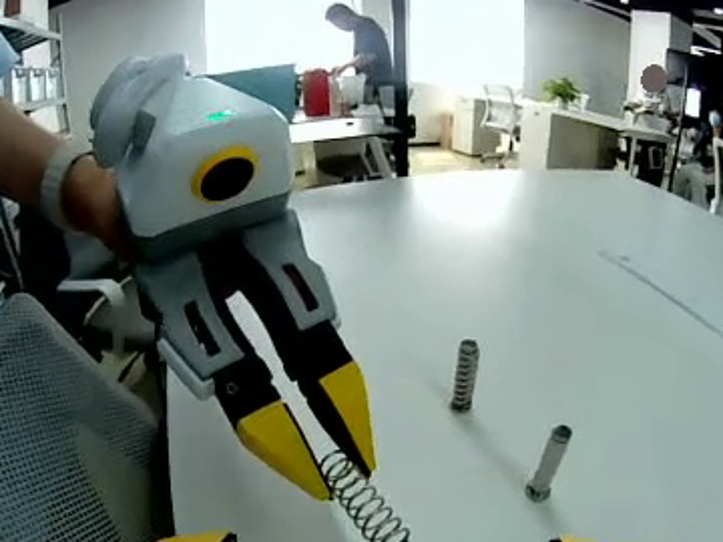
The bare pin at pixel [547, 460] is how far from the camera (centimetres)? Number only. 20.9
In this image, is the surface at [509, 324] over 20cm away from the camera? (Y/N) Y.
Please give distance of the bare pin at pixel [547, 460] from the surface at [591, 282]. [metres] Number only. 0.326
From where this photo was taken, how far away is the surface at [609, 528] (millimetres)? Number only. 192
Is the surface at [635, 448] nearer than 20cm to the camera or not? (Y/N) N.
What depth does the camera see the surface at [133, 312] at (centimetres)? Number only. 118.2
